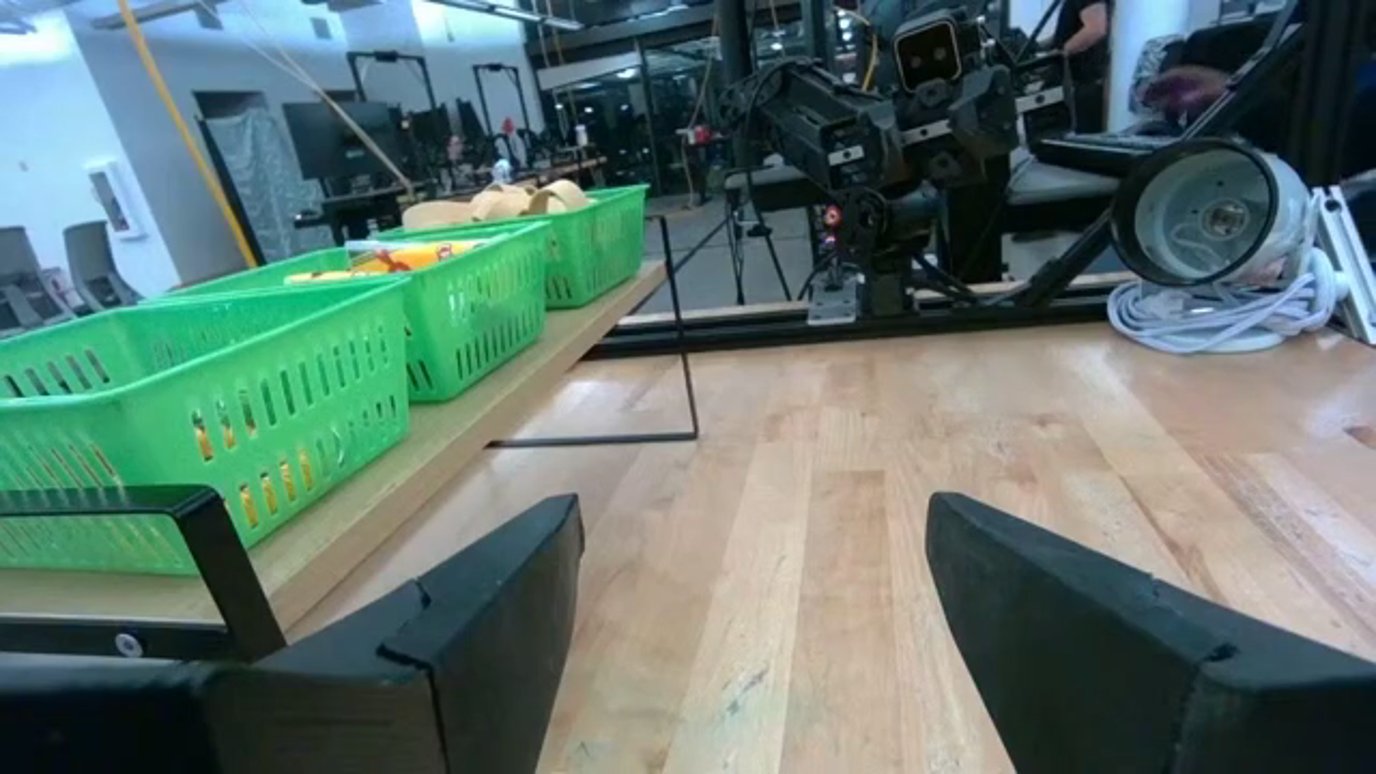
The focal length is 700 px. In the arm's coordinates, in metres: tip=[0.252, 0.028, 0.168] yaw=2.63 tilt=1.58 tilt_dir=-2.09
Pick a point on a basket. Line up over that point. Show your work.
Basket: at (231, 394)
Spot straight below the gripper: below the image
Gap right in the image: about -0.125 m
Gap up in the image: about 0.066 m
Image right, in the arm's axes = (cos(yaw), sin(yaw)) = (cos(2.63), sin(2.63)) = (-0.872, 0.490)
Image up, in the arm's axes = (-sin(yaw), cos(yaw)) = (-0.490, -0.872)
Move = gap right * image right + gap up * image up = -0.125 * (-0.872, 0.490) + 0.066 * (-0.490, -0.872) = (0.077, -0.119) m
Goal = tip + move = (0.252, 0.028) + (0.077, -0.119) = (0.329, -0.091) m
Length of the move = sqrt(0.077^2 + (-0.119)^2) = 0.142 m
Lined up to begin with (within 0.02 m)? 0.142 >= 0.02, so no
